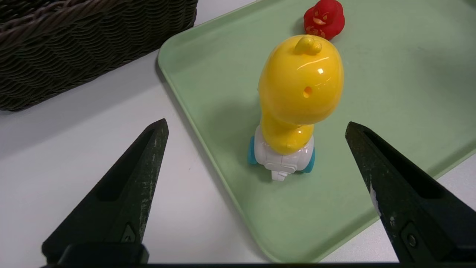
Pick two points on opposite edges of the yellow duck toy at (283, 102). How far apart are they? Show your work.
Real size ≈ 4.2 cm
Endpoints: (259, 93), (323, 119)
Size in the image = √((323 - 259)² + (119 - 93)²) = 69 px
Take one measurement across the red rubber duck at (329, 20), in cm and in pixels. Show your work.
Real size ≈ 4.5 cm
Endpoints: (304, 20), (344, 20)
Size in the image = 344 - 304 = 40 px
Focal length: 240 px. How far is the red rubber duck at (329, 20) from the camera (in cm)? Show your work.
Depth = focal length × real size / size in the image = 240 × 4.5 / 40 = 27.0 cm
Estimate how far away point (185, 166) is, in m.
0.224
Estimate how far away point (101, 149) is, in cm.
23.3
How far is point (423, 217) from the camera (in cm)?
7.1
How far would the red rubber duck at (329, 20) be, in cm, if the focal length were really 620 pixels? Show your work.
Depth = focal length × real size / size in the image = 620 × 4.5 / 40 = 69.8 cm
